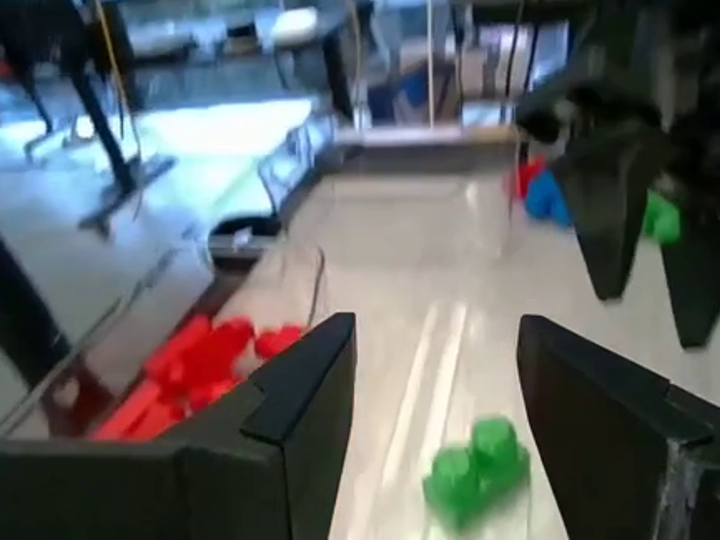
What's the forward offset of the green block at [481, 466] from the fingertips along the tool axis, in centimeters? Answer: 15.6 cm
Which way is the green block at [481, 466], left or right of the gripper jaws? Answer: right
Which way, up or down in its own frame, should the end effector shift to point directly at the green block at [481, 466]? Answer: down
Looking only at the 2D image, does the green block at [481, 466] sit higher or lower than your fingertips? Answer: lower
